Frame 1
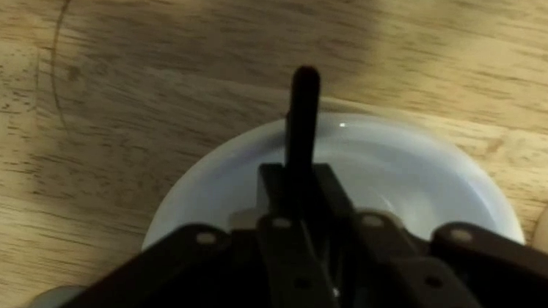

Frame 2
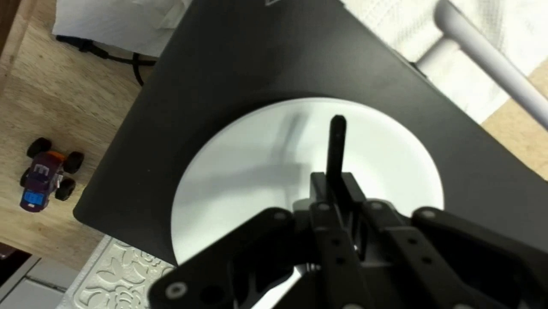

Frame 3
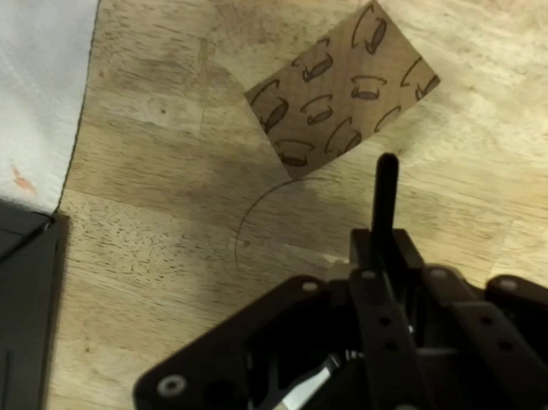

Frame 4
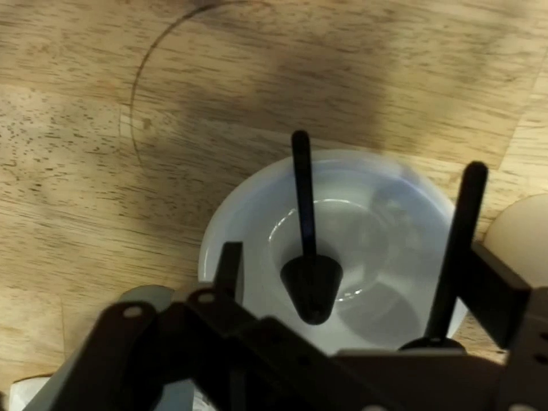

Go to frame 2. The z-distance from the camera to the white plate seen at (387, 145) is 17.8 cm.
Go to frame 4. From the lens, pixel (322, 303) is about 20.9 cm away.
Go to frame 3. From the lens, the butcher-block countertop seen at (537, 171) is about 28.7 cm away.
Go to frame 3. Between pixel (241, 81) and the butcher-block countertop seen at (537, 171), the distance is 21.9 cm.
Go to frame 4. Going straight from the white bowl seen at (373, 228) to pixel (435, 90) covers 7.7 cm.
